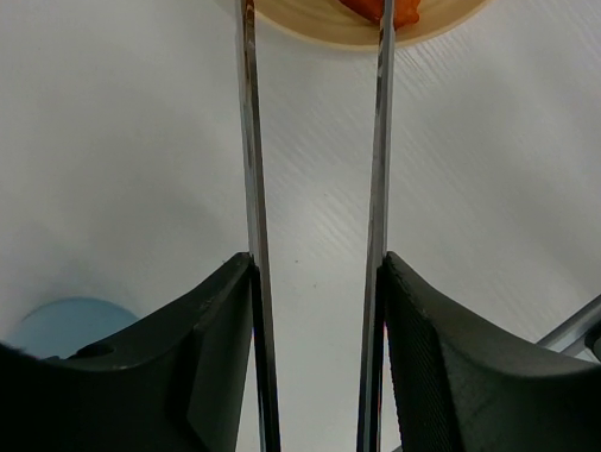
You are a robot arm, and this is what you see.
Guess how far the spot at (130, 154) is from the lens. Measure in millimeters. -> about 279 mm
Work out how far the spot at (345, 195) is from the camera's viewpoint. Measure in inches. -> about 11.4 in
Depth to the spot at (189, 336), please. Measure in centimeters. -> about 8.5 cm
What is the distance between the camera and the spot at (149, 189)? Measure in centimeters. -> about 28.6 cm
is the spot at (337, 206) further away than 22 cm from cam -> yep
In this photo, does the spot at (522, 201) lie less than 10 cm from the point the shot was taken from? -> nope
